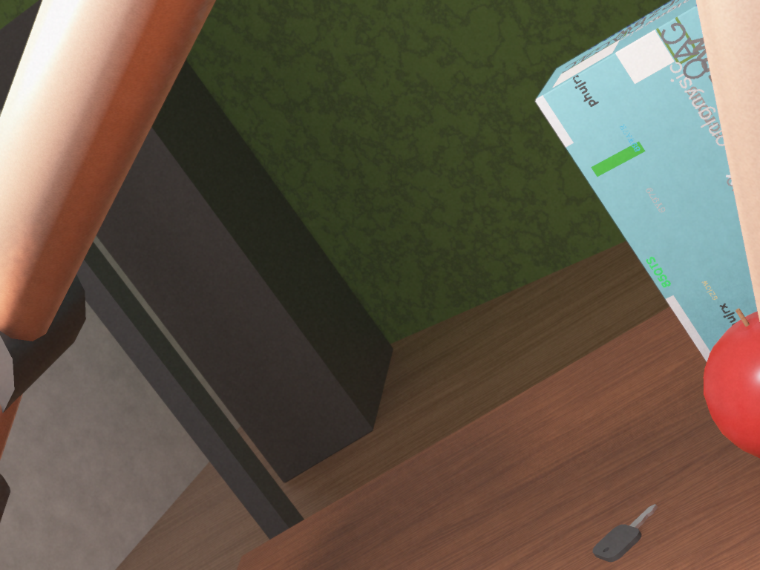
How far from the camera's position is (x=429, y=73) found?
11.839 feet

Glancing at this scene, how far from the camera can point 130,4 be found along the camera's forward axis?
0.424 m

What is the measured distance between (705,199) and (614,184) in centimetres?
5.4

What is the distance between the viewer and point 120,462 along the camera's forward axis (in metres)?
4.030

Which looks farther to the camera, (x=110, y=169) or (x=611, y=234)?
(x=611, y=234)

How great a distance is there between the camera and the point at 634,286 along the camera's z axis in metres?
3.259

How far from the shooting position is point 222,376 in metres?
3.523

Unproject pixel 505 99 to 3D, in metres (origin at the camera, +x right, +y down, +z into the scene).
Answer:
(0.334, -0.493, 3.547)

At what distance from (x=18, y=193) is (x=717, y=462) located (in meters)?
0.440

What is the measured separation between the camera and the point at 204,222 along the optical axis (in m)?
3.392

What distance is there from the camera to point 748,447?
0.697m

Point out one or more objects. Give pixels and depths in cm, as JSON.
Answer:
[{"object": "key", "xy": [621, 538], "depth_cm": 75.2}]

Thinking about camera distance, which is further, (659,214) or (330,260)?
(330,260)

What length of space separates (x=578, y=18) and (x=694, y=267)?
2632 mm

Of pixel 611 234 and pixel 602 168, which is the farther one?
pixel 611 234

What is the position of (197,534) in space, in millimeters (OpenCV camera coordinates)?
(-503, 689, 3690)

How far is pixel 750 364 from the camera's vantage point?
681mm

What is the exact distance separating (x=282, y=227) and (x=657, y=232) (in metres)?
3.020
